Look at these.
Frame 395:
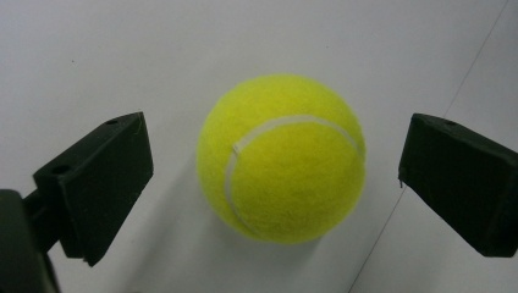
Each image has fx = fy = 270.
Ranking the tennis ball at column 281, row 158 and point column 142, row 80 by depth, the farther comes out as point column 142, row 80.
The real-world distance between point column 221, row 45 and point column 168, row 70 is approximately 3.4 centimetres.
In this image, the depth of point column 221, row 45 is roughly 15.4 centimetres.
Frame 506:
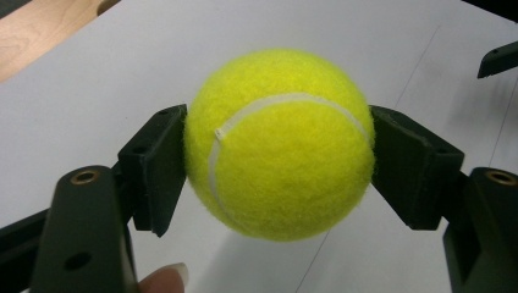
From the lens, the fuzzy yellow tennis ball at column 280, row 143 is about 8.0 centimetres away.
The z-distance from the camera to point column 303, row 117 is 8.0 centimetres.
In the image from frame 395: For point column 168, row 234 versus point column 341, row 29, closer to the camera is point column 168, row 234.
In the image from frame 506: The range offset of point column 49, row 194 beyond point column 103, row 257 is 14.4 centimetres.
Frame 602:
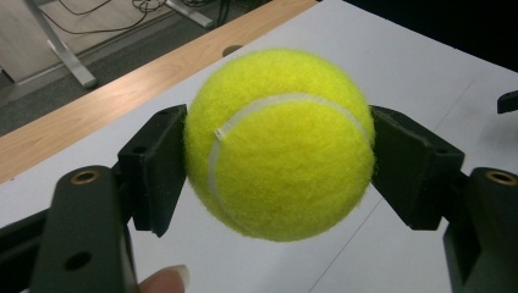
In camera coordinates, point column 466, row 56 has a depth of 43.0 centimetres.
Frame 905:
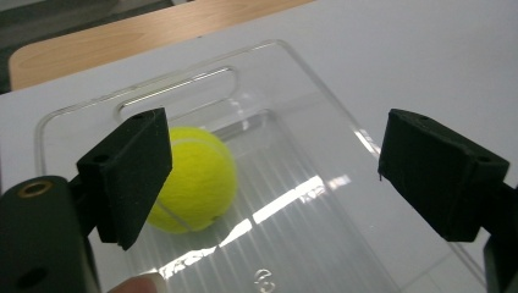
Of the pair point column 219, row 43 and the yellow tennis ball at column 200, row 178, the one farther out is point column 219, row 43.
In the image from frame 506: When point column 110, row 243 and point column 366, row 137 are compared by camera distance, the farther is point column 366, row 137.
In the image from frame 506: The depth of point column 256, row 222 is 8.9 centimetres.
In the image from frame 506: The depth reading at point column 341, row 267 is 18.8 centimetres.
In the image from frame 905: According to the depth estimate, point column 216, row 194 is 15.8 centimetres from the camera.
